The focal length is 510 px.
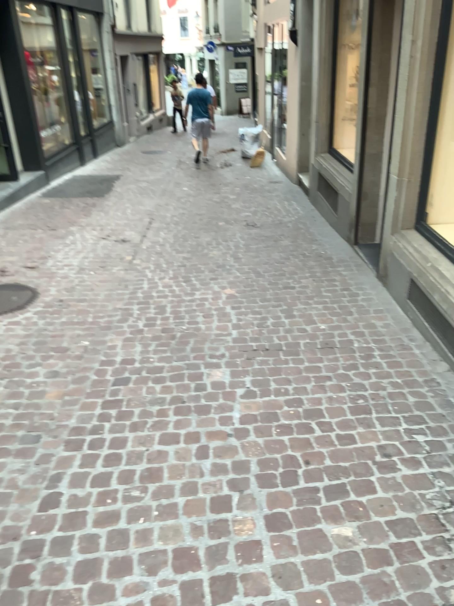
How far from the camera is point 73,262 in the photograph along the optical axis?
16.0 ft

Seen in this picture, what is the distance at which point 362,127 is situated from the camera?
4.52 metres

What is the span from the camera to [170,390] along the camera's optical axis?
278 centimetres

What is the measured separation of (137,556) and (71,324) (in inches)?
84.3

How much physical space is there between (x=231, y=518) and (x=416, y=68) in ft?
9.50

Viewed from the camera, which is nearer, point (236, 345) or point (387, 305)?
point (236, 345)

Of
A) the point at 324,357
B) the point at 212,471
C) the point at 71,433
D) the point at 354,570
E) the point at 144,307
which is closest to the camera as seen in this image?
the point at 354,570

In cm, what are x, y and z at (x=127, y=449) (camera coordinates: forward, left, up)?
(233, 45, -70)

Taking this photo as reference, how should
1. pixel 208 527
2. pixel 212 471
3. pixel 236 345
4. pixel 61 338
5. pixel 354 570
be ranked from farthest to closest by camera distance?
pixel 61 338 > pixel 236 345 > pixel 212 471 > pixel 208 527 > pixel 354 570

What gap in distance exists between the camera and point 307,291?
13.0 feet

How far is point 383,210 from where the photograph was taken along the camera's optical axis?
14.4ft

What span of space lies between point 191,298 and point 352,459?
208cm

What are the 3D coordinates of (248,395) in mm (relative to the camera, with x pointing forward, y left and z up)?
(2691, -118, -523)

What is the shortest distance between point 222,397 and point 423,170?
6.80 feet

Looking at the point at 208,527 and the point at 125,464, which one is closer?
the point at 208,527

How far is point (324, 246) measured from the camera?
4973mm

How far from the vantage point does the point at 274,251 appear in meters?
4.93

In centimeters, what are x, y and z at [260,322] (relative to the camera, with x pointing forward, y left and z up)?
(351, -24, -18)

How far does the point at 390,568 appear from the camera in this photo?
5.54 ft

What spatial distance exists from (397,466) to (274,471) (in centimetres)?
51

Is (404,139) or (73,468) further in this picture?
(404,139)

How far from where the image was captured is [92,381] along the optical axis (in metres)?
2.92

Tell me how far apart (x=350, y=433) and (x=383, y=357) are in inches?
29.6
